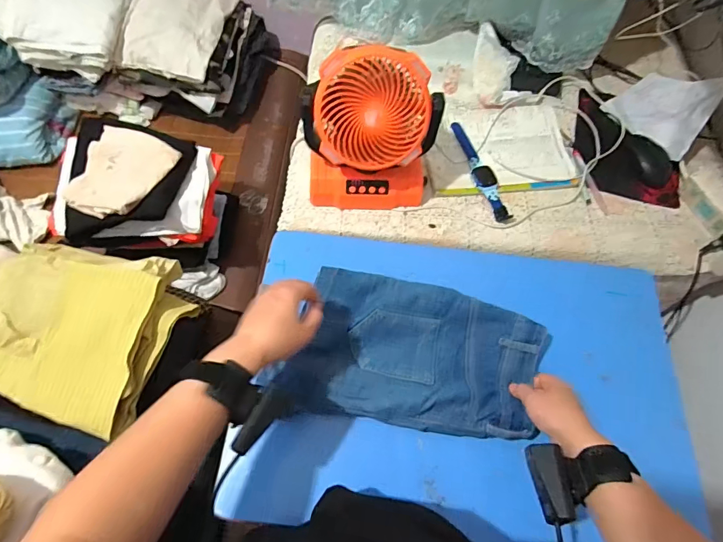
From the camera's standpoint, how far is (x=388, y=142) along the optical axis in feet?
1.93

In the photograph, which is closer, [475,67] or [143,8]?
[475,67]

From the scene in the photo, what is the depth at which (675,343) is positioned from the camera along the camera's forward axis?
0.91m

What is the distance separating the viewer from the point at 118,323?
1.753ft

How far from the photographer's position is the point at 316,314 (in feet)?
1.51

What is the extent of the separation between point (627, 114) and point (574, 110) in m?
0.13

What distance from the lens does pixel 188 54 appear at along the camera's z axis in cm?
98.6

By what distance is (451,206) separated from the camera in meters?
0.72

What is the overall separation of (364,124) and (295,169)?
0.22 m

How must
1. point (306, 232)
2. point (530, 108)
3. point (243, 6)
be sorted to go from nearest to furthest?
point (306, 232), point (530, 108), point (243, 6)

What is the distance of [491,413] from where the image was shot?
51.1 cm

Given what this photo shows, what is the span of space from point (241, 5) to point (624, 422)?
1319mm

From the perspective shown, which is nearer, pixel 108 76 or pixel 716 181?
pixel 716 181

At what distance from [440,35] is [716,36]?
469 mm

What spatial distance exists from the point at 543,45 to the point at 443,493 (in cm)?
81.1

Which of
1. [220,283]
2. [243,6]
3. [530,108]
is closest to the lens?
[530,108]

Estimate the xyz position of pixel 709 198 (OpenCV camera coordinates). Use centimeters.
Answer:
(58.7, -12.3, 69.5)

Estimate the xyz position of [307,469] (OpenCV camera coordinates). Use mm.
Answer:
(-69, 254, 528)

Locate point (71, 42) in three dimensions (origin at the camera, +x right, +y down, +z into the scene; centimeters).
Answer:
(-67.3, -53.2, 95.6)

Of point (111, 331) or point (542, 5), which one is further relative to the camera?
point (542, 5)

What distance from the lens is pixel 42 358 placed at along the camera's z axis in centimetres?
53.9

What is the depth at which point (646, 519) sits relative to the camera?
0.35 m

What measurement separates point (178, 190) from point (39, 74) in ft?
2.08
